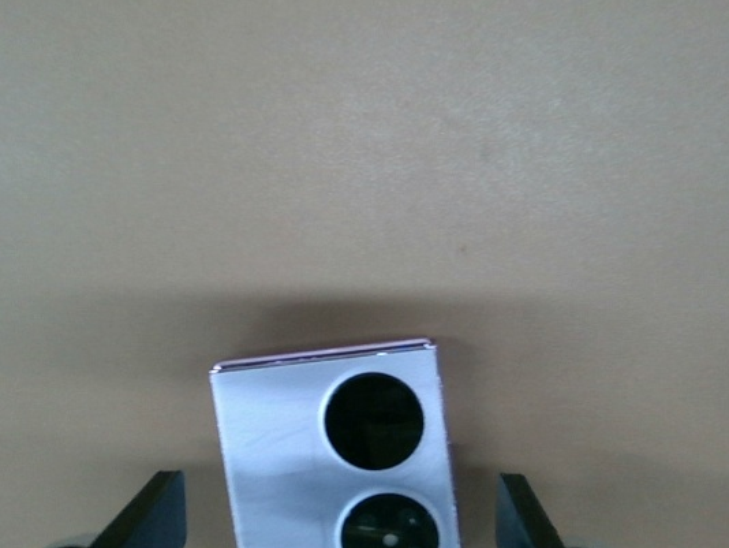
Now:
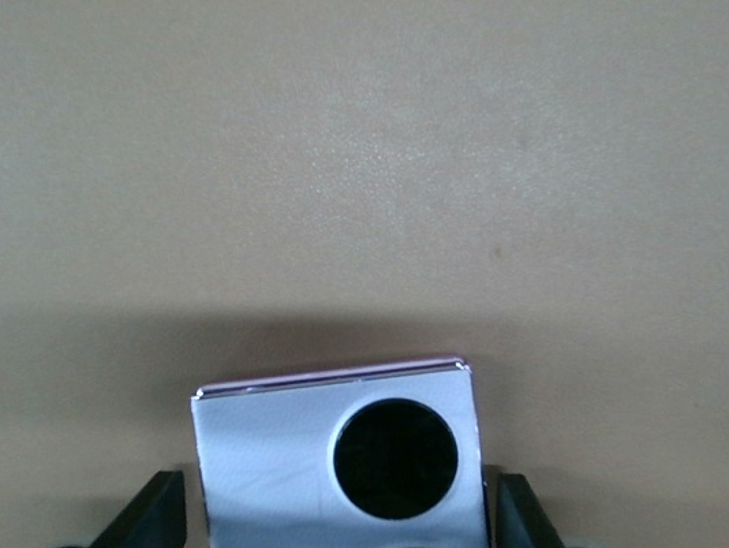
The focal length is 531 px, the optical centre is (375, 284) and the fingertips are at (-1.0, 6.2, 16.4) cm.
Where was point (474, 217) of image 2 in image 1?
[443, 221]
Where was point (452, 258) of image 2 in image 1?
[424, 256]
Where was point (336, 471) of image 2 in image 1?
[326, 430]
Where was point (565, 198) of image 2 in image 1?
[522, 203]
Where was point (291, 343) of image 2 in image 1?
[291, 327]
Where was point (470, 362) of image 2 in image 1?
[437, 343]
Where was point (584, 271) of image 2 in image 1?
[539, 265]
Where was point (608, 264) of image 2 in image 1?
[559, 259]
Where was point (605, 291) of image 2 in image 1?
[557, 282]
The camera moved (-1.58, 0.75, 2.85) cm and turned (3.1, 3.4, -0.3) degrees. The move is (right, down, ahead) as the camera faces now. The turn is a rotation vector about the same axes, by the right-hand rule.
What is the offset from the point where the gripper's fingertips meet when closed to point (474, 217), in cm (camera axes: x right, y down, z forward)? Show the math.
In image 1: (443, 221)
Lens distortion: small
With the camera's turn undone = (443, 221) rotated by (-3.1, -3.4, 0.3) degrees = (411, 251)
Shift in x = 411 - 474 = -63 px
Pixels from centre = 411 - 375 = 36 px
Depth = (focal length * move right - pixels from centre * move ahead) / shift = (531 * (-1.58) - 36 * 2.85) / (-63) = (-838.98 - 102.6) / (-63) = -941.58 / (-63) = 14.9 cm
Right of the camera = (x - centre x) * depth / focal length = (474 - 375) * 14.9 / 531 = 2.8 cm
Down from the camera = (y - centre y) * depth / focal length = (217 - 284) * 14.9 / 531 = -1.9 cm
Offset = (right, down, depth) - fingertips = (2.8, -1.9, 14.9) - (-1.0, 6.2, 16.4) = (3.8, -8.1, -1.5) cm
Is that point where the fingertips would close? no
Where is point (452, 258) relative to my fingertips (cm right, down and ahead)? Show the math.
In image 1: (424, 256)
Lens distortion: small
With the camera's turn undone = (424, 256) rotated by (-3.1, -3.4, 0.3) degrees = (392, 285)
Shift in x = 392 - 452 = -60 px
Pixels from centre = 392 - 375 = 17 px
Depth = (focal length * move right - pixels from centre * move ahead) / shift = (531 * (-1.58) - 17 * 2.85) / (-60) = (-838.98 - 48.45) / (-60) = -887.43 / (-60) = 14.8 cm
Right of the camera = (x - centre x) * depth / focal length = (452 - 375) * 14.8 / 531 = 2.1 cm
Down from the camera = (y - centre y) * depth / focal length = (258 - 284) * 14.8 / 531 = -0.7 cm
Offset = (right, down, depth) - fingertips = (2.1, -0.7, 14.8) - (-1.0, 6.2, 16.4) = (3.1, -6.9, -1.6) cm
Is that point where the fingertips would close? no
